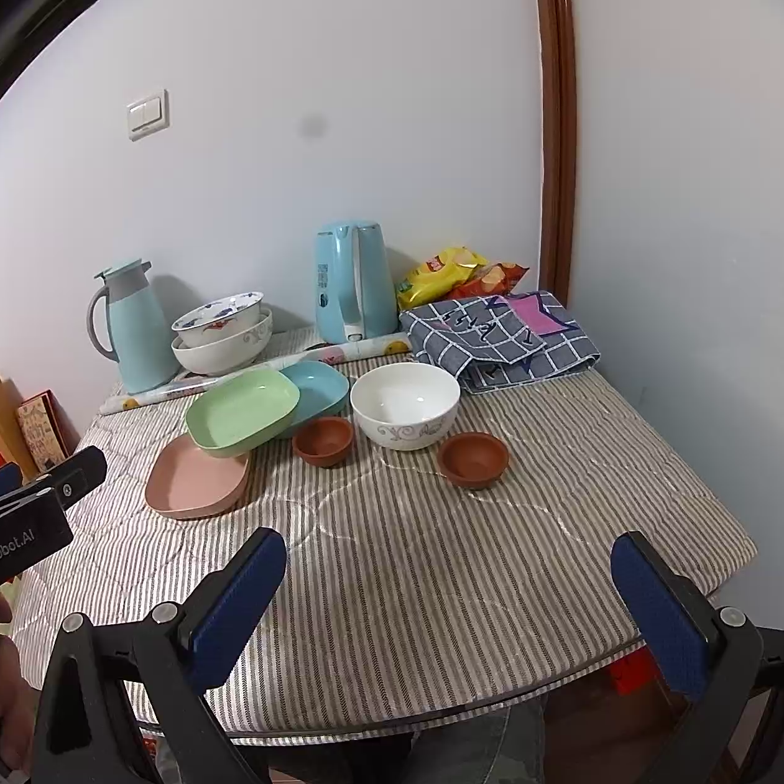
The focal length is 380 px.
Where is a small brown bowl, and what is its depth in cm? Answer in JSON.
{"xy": [474, 460], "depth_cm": 40.9}
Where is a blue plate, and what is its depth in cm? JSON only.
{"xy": [322, 387], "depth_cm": 52.5}
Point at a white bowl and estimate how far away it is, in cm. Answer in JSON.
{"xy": [405, 406], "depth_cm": 46.5}
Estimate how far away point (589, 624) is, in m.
0.268
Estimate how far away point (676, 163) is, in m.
0.395
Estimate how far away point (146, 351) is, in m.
0.520
